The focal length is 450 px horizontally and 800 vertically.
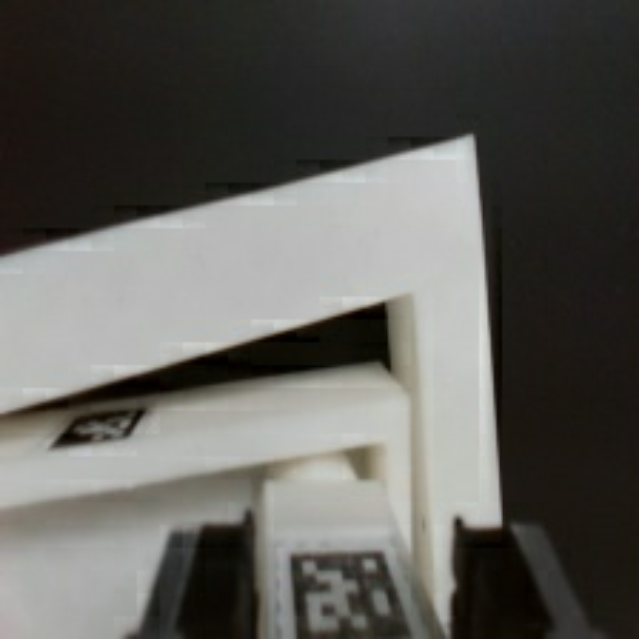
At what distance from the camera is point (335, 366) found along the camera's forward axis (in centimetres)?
13.9

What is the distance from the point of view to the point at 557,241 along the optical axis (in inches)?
5.88

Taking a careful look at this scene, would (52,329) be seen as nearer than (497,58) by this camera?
Yes

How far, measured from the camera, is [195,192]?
0.133 meters

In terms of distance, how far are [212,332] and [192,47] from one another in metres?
0.052

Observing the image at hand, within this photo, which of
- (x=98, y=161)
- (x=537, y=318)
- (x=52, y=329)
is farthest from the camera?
(x=537, y=318)

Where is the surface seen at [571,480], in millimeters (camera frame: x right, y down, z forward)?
(85, 32, 155)

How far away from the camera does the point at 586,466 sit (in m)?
0.156

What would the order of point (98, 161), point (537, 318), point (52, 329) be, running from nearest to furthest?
point (52, 329)
point (98, 161)
point (537, 318)

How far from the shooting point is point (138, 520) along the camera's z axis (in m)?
0.133

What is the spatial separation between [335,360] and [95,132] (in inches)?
3.09

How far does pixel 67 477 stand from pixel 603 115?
0.552 ft

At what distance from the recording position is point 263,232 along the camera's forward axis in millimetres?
108

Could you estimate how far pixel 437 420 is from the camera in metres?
0.117

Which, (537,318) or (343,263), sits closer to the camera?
(343,263)

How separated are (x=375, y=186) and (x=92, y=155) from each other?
0.080 meters

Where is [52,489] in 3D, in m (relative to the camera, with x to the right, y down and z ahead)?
(-0.063, 0.023, 0.105)

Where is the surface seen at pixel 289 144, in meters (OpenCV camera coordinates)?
(-0.010, -0.029, 0.136)

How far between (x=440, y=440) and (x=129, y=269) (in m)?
0.080

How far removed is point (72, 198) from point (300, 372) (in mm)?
71

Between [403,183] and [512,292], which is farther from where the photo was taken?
[512,292]

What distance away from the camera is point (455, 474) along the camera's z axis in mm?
118

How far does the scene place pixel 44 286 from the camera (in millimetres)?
102
